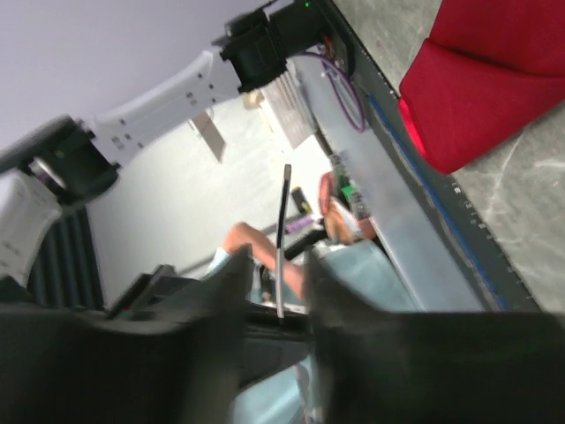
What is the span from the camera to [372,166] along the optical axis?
60.2cm

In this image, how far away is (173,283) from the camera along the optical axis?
18.8cm

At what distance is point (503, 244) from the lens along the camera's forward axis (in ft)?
0.92

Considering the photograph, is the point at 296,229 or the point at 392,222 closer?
the point at 392,222

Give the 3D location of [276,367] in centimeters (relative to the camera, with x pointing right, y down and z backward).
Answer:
(-0.6, 7.4, -16.3)

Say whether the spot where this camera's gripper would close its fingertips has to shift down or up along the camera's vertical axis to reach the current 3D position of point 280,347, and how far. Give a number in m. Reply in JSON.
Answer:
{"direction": "down", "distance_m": 0.044}

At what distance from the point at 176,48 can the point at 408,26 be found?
0.56 meters

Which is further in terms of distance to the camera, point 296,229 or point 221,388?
point 296,229

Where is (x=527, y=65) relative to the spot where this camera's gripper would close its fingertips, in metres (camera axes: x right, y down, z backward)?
(0.109, -0.081, 0.000)

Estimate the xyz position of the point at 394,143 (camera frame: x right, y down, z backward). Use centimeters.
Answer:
(12.6, -8.0, -41.6)

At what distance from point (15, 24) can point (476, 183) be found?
2.258 feet

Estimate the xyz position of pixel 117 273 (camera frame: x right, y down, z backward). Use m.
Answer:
(-1.411, 0.521, -2.842)

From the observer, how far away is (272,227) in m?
2.75

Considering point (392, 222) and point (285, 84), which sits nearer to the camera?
point (392, 222)

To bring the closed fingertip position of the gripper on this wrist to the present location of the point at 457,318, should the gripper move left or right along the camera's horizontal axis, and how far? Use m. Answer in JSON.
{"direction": "right", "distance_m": 0.022}

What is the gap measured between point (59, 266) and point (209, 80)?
2.80 metres

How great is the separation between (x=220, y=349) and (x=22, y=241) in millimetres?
332

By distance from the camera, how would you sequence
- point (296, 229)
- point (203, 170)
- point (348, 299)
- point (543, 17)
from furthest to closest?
point (203, 170) → point (296, 229) → point (543, 17) → point (348, 299)

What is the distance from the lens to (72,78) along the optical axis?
62.0cm

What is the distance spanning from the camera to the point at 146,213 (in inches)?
111.77

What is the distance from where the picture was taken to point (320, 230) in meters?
1.16

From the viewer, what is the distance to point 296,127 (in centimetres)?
108.4

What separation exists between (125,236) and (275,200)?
1279mm

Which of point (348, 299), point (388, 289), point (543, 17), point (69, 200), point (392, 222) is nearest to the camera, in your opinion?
point (348, 299)

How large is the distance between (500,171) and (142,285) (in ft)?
0.79

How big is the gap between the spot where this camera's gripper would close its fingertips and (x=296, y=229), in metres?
2.41

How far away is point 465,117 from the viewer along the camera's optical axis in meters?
0.21
